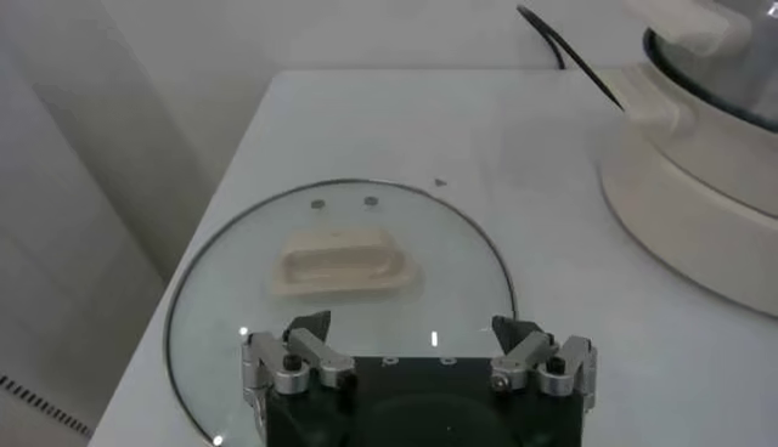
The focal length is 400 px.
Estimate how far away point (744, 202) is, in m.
0.286
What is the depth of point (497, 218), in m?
0.404
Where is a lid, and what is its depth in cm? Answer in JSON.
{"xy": [358, 249], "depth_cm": 30.5}
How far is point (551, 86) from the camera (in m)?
0.584
